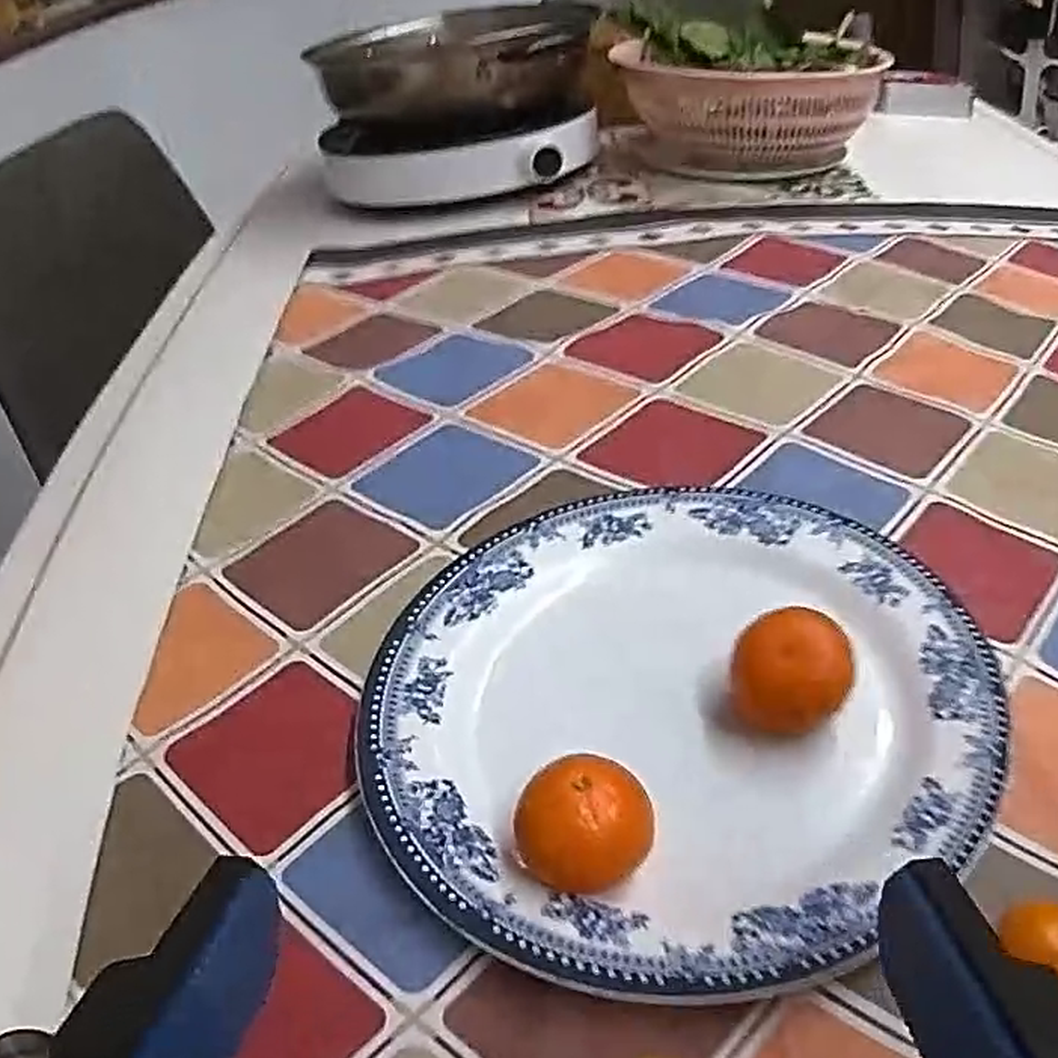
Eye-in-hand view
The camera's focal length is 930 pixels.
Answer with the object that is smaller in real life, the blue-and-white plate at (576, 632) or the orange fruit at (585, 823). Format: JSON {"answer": "orange fruit"}
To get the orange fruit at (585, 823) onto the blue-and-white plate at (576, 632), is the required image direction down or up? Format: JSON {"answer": "up"}
